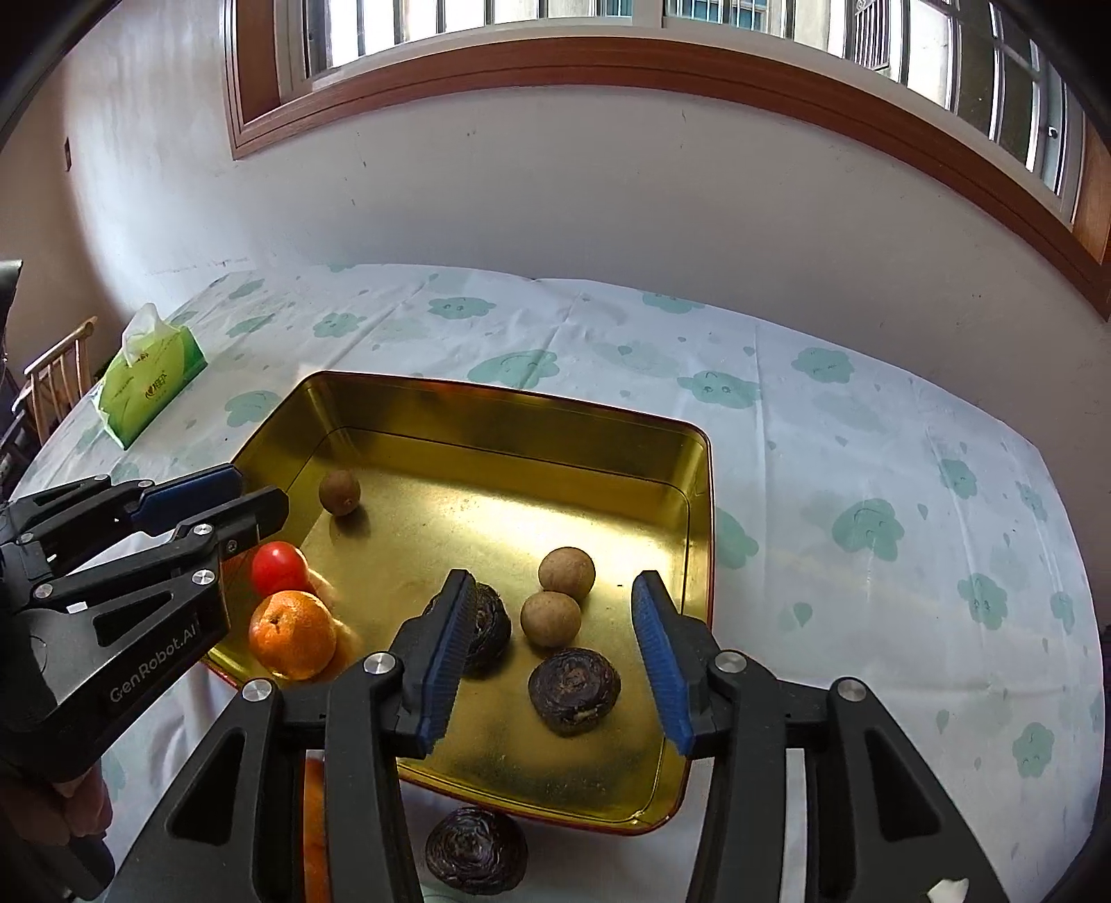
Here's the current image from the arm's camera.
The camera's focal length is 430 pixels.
1. Tapping the small red tomato near (279, 565) on its right side as the camera sees it: will that move the small red tomato near (279, 565) away from the tan round fruit near (549, 615)? Return JSON.
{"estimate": "yes"}
2. If this image were projected onto a thin screen and watched from in front of the screen, would the small red tomato near (279, 565) appear to the right or left of the tan round fruit near (549, 615)? Return JSON.
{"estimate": "left"}
